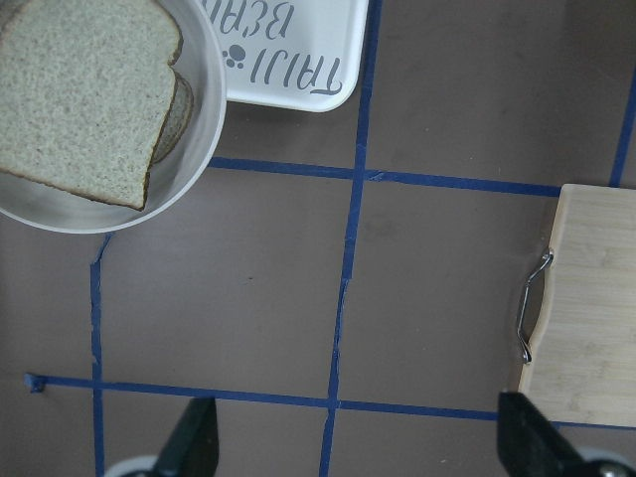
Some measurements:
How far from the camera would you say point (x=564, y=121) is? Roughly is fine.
Close to 16 in.
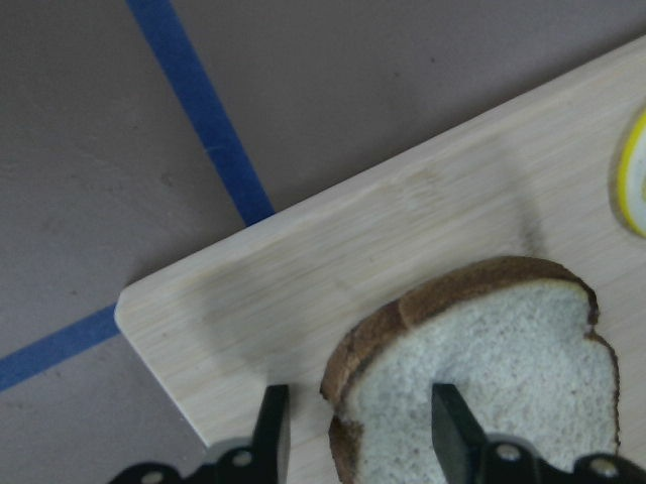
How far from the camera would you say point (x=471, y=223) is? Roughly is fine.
Close to 6 in.
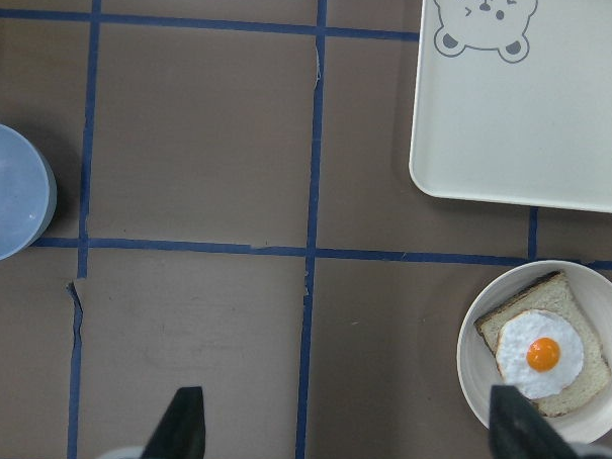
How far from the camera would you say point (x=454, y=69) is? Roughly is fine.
Close to 20 in.
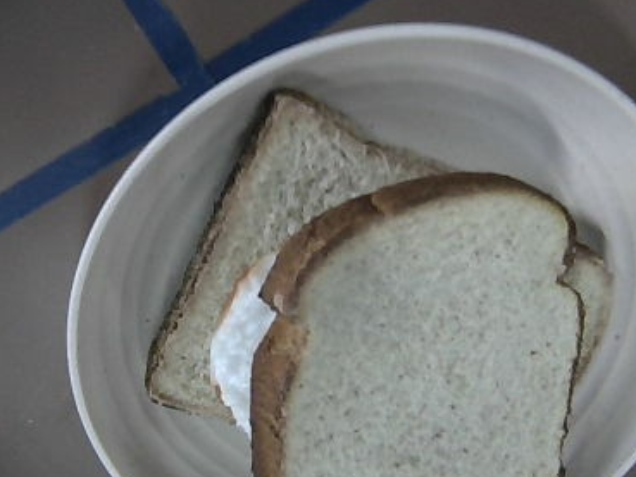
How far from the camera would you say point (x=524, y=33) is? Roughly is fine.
Close to 9 in.
